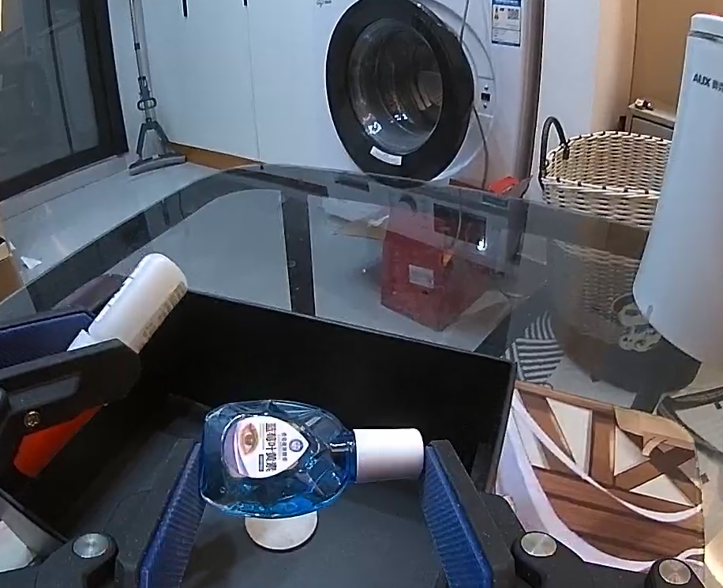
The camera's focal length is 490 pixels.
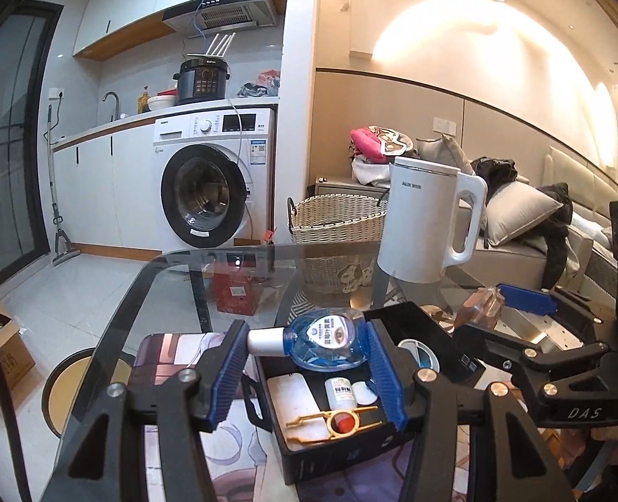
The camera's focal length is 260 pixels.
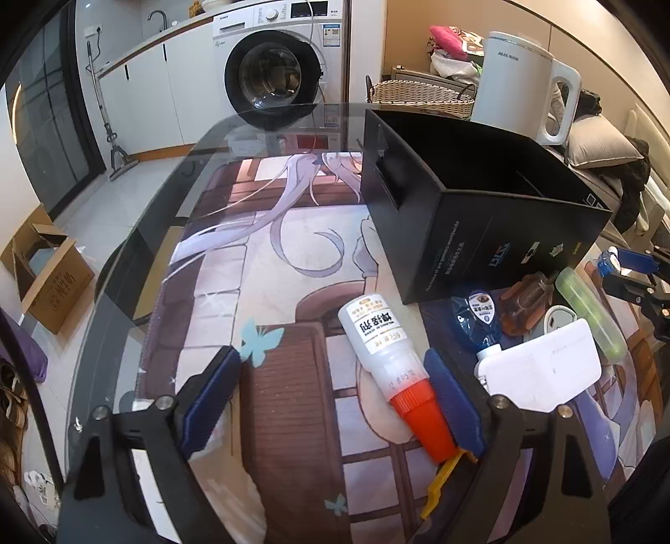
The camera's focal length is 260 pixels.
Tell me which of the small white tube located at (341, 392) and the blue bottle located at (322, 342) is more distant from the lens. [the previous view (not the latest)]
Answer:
The small white tube
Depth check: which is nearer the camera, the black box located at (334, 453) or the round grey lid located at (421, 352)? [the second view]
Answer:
The black box
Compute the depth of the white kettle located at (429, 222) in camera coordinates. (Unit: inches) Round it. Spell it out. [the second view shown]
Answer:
Seventeen inches
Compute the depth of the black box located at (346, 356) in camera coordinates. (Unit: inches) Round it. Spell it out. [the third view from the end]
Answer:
Seven inches
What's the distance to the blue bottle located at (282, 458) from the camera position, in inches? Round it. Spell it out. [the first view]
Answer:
Four inches
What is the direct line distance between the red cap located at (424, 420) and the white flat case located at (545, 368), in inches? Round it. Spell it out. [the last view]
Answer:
Three inches
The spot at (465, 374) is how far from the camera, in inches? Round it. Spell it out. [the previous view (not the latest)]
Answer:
Seven inches
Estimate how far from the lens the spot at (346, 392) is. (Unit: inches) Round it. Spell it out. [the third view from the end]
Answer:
Eight inches
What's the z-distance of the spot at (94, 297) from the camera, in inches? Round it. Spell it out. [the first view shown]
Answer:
Thirteen inches
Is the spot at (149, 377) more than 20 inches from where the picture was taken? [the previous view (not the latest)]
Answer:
No
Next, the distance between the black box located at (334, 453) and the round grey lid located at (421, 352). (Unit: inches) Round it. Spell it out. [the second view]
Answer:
Five inches
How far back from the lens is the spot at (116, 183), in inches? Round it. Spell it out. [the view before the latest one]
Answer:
Forty-seven inches
